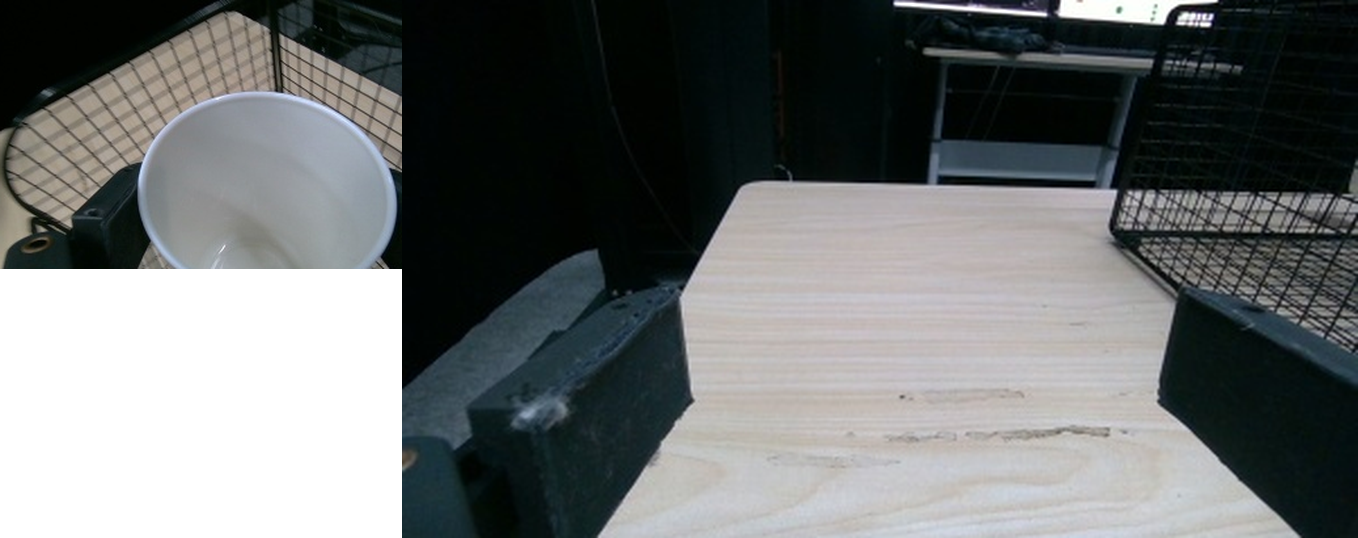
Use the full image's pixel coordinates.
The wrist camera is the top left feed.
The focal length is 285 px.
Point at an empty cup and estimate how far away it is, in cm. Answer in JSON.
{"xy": [266, 197], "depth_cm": 12.4}
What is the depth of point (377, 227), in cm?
7.2
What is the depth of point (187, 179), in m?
0.10
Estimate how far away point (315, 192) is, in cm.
10.3
